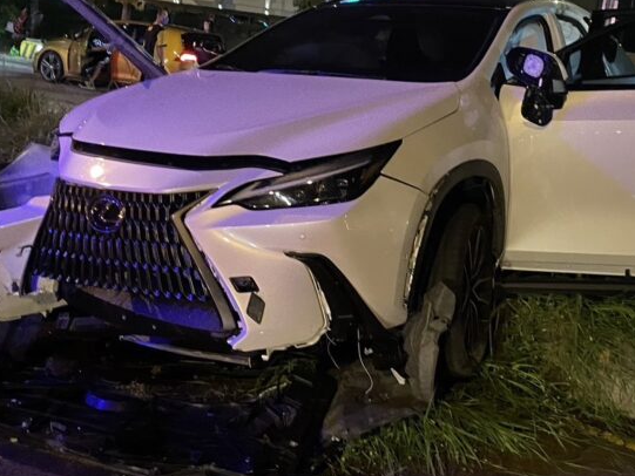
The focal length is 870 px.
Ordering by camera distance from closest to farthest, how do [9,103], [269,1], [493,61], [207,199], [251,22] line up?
1. [207,199]
2. [493,61]
3. [9,103]
4. [251,22]
5. [269,1]

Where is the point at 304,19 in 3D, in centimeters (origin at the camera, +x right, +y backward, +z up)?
(-7, -467, 119)

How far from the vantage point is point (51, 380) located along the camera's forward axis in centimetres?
350

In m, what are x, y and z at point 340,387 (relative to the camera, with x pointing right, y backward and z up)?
(0.09, -3.38, -0.58)

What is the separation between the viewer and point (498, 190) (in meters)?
3.81

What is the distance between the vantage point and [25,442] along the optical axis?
3.13m

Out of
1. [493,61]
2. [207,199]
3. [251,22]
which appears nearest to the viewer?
[207,199]

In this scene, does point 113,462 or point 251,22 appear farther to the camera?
point 251,22

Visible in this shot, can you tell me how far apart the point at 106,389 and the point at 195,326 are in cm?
72

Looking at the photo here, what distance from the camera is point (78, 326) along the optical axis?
12.1ft

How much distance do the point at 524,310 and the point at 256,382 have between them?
1.33 meters

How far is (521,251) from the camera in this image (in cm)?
408

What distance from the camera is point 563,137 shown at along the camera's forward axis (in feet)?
13.1

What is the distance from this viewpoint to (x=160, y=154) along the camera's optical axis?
9.99 ft

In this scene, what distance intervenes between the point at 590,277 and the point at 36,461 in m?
2.58

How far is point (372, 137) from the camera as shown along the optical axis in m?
3.04

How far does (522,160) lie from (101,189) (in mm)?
1959

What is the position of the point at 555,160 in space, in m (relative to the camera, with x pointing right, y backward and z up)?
(1.12, -4.01, 0.37)

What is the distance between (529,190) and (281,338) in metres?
1.64

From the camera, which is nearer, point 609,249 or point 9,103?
point 609,249

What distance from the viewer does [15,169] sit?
4.00 metres

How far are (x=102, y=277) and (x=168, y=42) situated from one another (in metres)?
14.0

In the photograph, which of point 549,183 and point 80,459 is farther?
point 549,183
